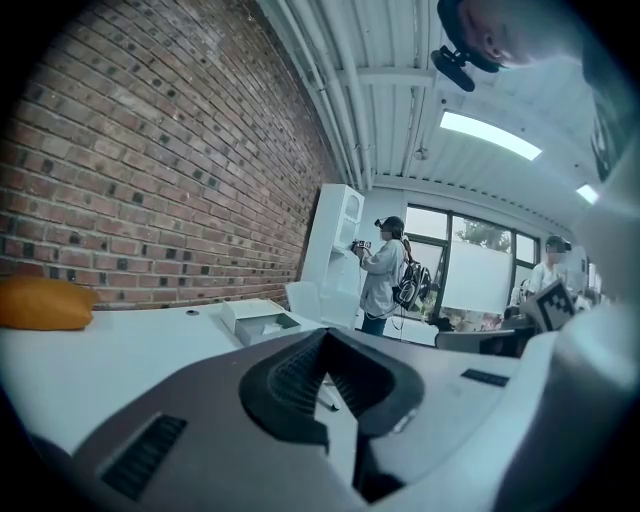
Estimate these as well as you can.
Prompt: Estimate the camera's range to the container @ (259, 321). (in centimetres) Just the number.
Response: 59

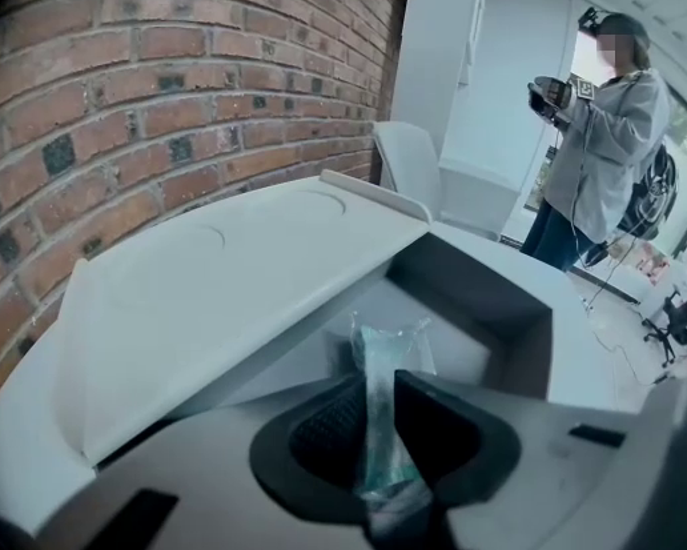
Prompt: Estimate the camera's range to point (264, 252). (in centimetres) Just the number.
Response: 12

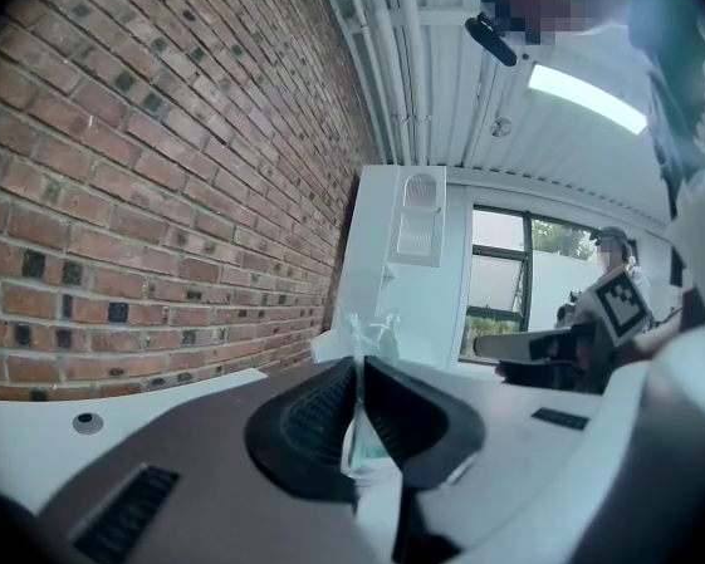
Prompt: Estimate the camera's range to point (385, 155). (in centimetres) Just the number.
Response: 184

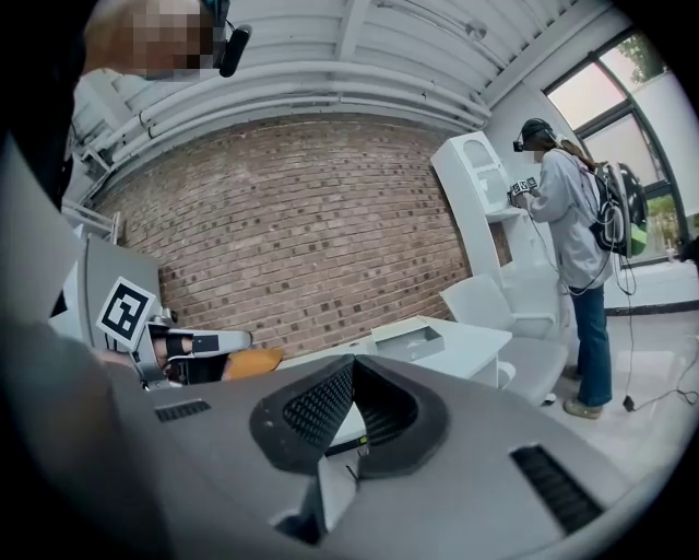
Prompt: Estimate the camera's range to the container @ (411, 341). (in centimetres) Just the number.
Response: 66

